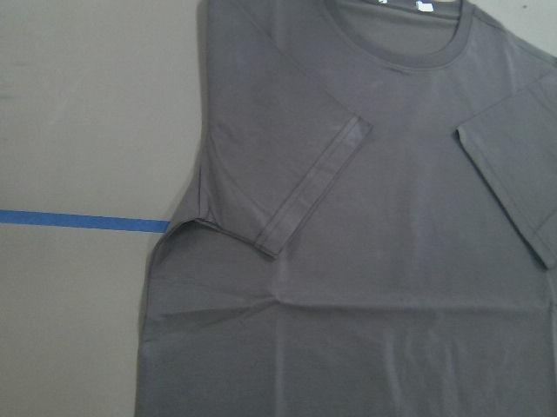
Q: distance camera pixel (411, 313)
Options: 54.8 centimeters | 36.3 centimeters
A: 36.3 centimeters
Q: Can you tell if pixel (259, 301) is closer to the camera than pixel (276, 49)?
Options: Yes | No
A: Yes
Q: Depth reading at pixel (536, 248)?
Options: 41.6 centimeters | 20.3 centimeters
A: 41.6 centimeters
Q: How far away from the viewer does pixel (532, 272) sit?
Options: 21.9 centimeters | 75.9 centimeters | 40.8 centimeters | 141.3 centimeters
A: 40.8 centimeters
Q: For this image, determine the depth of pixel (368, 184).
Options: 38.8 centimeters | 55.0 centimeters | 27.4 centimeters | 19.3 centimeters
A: 38.8 centimeters
